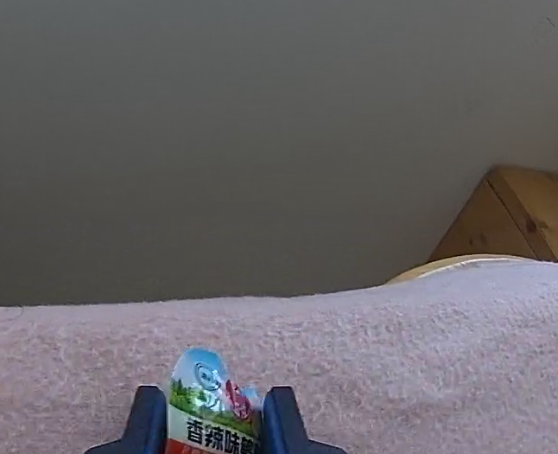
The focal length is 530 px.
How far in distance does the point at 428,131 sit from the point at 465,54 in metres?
0.121

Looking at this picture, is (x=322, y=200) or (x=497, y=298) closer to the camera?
(x=497, y=298)

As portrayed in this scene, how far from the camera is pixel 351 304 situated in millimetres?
170

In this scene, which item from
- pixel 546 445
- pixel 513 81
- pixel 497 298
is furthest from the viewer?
pixel 513 81

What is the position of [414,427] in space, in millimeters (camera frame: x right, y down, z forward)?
(40, 56, 140)

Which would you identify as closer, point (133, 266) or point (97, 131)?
point (97, 131)

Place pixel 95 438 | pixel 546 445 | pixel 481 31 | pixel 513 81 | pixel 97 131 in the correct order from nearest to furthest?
1. pixel 95 438
2. pixel 546 445
3. pixel 97 131
4. pixel 481 31
5. pixel 513 81

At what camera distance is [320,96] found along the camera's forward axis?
0.592 m

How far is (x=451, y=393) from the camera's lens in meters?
0.152

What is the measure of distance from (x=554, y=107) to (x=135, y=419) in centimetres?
80.6

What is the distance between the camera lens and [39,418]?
110mm

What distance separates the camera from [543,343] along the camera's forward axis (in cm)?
17.9

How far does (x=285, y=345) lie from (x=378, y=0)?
47.2 cm

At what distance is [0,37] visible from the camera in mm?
420

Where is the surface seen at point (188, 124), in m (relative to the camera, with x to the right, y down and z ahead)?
(-0.096, -0.112, 0.566)

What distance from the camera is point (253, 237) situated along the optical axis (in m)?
0.741

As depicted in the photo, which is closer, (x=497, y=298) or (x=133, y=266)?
(x=497, y=298)

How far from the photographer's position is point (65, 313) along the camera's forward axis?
0.137m

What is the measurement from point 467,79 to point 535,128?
0.193m

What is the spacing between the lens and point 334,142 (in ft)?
2.140

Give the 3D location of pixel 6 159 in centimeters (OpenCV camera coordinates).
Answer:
(-29.1, -7.7, 51.8)

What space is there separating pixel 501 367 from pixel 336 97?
1.563 feet

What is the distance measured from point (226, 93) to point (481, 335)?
1.432 feet
